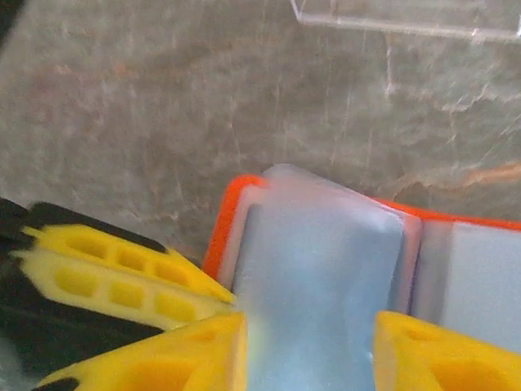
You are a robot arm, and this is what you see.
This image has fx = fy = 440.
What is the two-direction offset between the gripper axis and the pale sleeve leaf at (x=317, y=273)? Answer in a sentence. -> To line the gripper up with the pale sleeve leaf at (x=317, y=273) in its own frame, it should move 0.2 cm right and 2.3 cm down.
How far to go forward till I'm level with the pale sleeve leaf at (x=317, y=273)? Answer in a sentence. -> The gripper's remaining advance to be level with the pale sleeve leaf at (x=317, y=273) is 4.7 cm.
